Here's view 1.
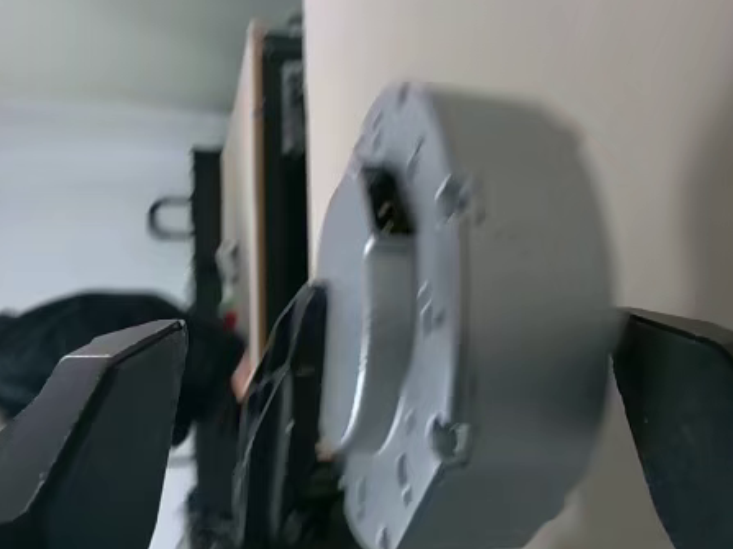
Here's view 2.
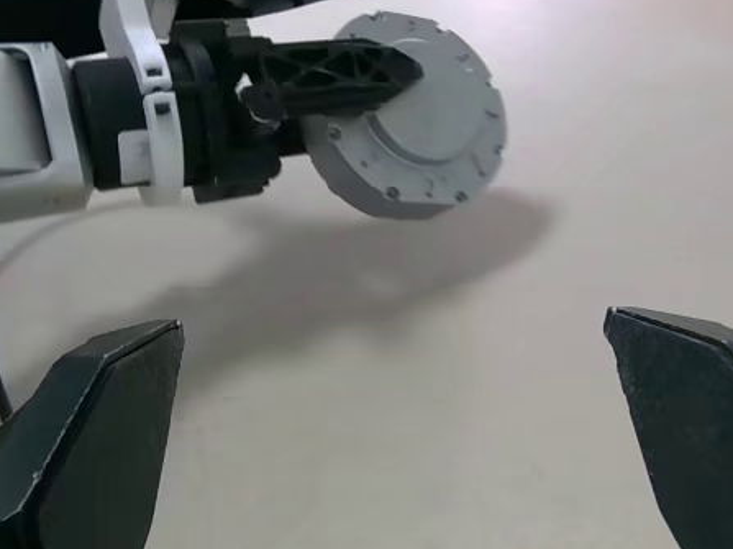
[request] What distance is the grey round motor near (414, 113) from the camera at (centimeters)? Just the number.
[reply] 26.1
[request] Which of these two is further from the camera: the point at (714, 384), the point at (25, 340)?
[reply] point at (25, 340)
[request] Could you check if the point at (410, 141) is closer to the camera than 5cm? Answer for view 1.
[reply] No.
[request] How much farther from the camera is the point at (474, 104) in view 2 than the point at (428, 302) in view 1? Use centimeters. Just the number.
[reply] 18.8
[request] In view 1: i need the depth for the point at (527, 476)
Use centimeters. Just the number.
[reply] 9.6
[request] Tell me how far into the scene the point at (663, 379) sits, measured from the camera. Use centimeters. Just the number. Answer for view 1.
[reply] 8.7
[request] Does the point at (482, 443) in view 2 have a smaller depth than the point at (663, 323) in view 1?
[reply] No.
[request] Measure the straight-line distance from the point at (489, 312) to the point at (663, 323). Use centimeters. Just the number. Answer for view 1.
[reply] 2.4
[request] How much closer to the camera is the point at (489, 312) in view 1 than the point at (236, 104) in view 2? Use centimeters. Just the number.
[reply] 14.5
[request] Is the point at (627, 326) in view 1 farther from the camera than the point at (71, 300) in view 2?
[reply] No.
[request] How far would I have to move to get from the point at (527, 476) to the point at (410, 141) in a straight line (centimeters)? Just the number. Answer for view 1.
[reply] 5.3
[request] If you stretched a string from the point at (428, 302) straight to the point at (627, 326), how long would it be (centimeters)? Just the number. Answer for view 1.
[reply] 2.8
